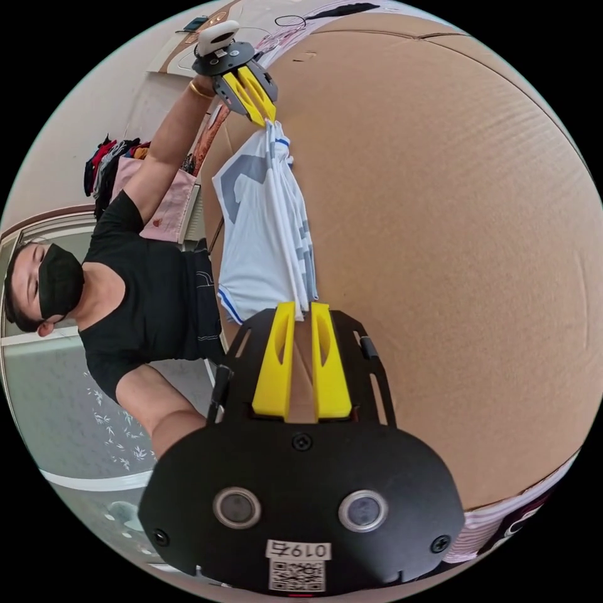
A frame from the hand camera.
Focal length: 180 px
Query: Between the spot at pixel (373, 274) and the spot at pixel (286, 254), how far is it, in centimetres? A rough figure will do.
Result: 14 centimetres
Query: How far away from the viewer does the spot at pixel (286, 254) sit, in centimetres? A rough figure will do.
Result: 28 centimetres
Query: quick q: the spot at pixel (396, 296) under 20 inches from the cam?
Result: yes
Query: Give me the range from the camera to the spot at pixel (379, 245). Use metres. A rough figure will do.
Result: 0.21 metres
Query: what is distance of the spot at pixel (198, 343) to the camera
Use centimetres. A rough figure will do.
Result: 70 centimetres
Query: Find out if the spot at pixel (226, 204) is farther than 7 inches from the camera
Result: yes
